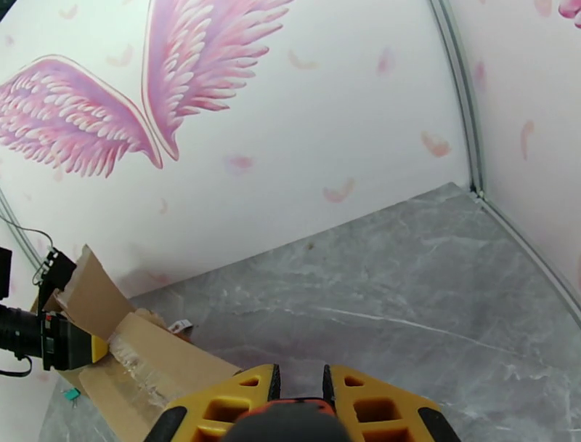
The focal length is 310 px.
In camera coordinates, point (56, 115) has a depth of 19.0 in.
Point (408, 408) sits 2.4 in from the camera.
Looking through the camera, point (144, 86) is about 19.3 in away.
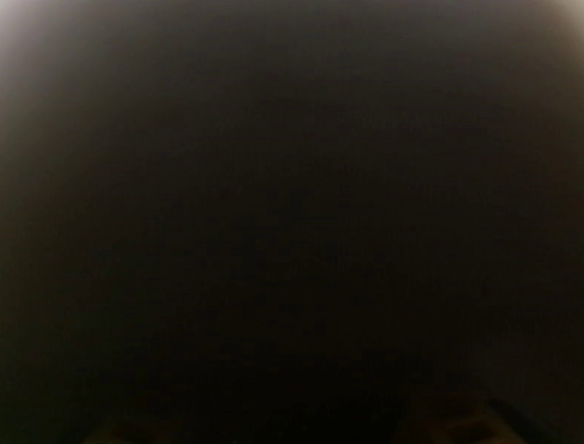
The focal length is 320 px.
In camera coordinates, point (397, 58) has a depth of 1.8 in.
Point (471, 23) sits 1.6 in from the camera.
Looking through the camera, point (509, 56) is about 1.7 in away.
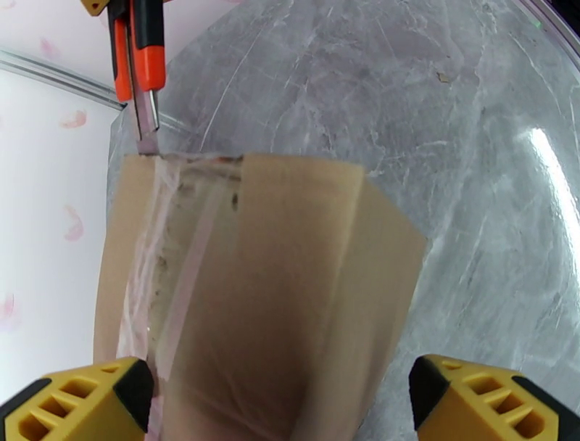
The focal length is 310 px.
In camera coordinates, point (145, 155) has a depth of 4.9 in.
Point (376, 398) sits 8.1 in from the camera.
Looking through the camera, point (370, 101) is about 9.7 in away.
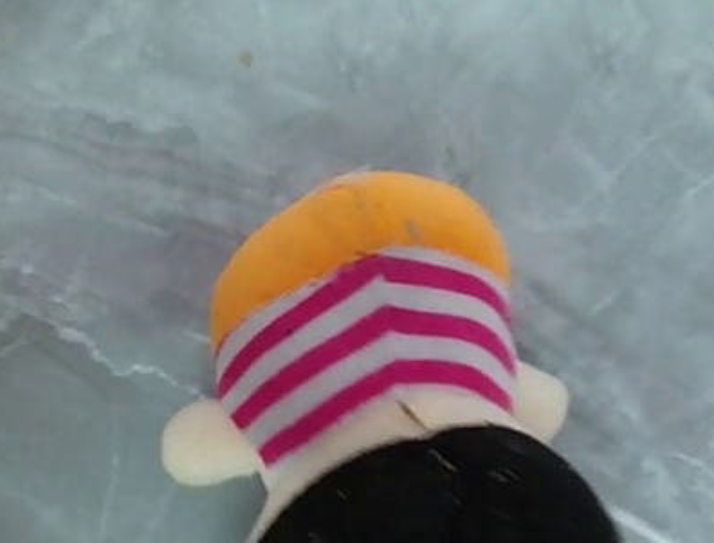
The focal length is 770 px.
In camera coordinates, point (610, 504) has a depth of 8.9 in.
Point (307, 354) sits 6.9 in from the camera.
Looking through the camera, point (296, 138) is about 11.0 in away.
